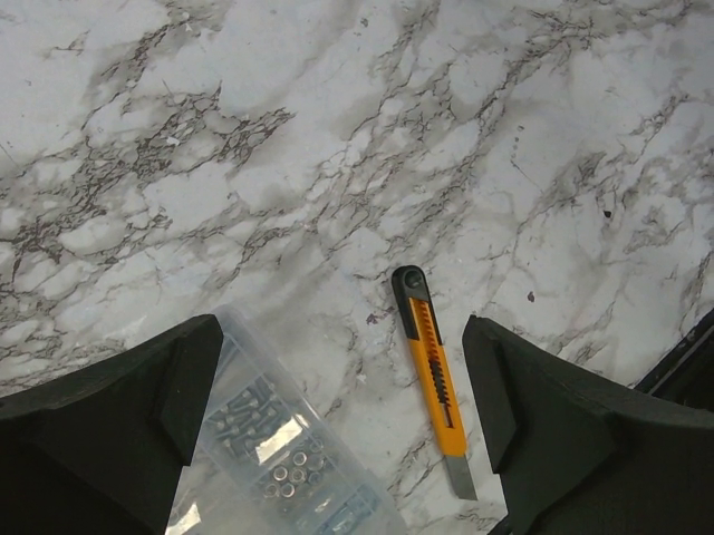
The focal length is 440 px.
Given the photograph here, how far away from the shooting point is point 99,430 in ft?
0.277

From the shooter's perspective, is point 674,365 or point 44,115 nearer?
point 44,115

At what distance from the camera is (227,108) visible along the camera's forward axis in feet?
1.058

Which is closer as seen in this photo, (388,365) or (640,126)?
(388,365)

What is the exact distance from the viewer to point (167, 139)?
309 millimetres

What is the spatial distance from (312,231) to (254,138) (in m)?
0.081

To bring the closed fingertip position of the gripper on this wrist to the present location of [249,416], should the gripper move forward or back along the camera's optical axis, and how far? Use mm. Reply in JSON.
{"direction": "forward", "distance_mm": 162}

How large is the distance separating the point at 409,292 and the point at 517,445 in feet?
0.771

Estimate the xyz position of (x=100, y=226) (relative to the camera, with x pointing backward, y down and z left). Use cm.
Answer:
(-29.2, -3.1, 17.5)

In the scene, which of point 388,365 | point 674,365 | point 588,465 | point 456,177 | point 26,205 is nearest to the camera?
point 588,465

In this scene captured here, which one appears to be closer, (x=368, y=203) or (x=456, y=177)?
(x=368, y=203)

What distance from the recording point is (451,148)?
0.378 metres

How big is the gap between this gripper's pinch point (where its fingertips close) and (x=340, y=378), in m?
0.198

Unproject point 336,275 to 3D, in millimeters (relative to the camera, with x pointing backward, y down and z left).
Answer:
(-340, 2, 19)

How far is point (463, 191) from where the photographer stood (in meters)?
0.379

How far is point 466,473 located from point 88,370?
336 millimetres

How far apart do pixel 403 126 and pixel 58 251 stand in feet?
0.887

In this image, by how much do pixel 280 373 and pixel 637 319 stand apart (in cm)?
35.3

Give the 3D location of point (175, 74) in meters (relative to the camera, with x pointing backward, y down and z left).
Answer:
(-0.313, -0.144, 0.134)

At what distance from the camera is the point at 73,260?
286 millimetres

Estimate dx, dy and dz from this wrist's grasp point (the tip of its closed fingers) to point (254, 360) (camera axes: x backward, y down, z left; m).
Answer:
(-0.167, 0.045, 0.070)

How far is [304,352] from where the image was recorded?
32.9cm

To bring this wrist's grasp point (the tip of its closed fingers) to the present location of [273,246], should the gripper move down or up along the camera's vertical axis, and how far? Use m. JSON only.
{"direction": "up", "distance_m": 0.038}

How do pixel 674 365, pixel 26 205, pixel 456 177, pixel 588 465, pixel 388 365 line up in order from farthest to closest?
1. pixel 674 365
2. pixel 456 177
3. pixel 388 365
4. pixel 26 205
5. pixel 588 465

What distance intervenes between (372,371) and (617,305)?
259mm

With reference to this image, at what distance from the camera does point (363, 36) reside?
36.0 centimetres

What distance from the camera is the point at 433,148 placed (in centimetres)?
37.3
